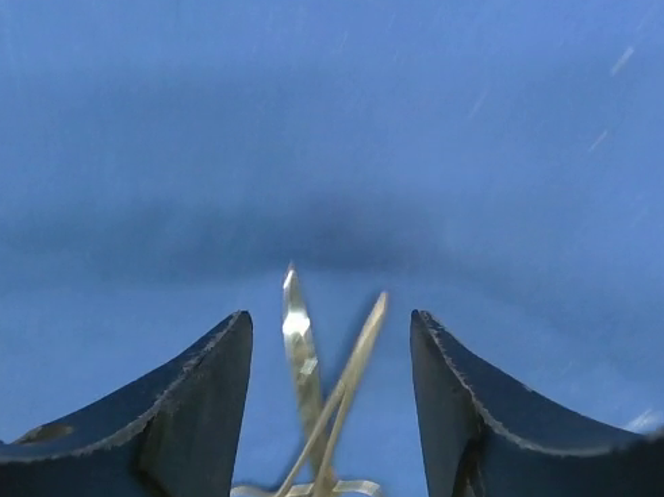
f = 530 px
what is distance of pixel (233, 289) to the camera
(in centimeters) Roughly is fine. 22
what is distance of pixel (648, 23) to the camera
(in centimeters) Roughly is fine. 18
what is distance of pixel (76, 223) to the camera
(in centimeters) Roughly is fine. 21
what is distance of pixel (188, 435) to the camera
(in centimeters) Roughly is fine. 9
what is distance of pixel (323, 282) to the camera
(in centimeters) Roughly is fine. 22
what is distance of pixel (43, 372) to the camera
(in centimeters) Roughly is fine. 23
